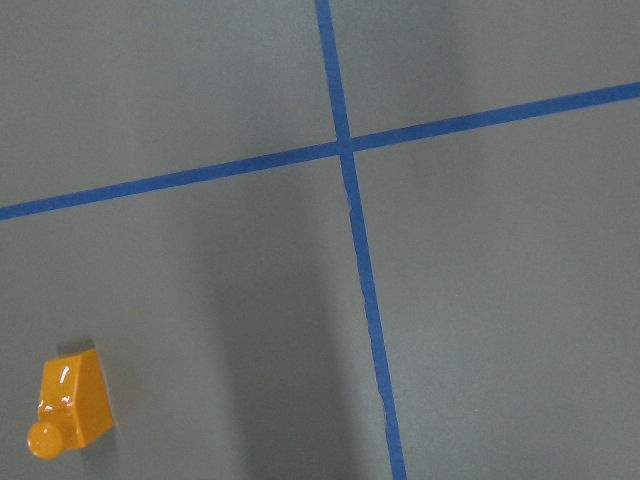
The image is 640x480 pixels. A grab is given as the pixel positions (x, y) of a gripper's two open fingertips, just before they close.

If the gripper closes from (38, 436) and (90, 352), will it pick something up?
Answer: No

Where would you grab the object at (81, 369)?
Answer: [[25, 414], [111, 398]]

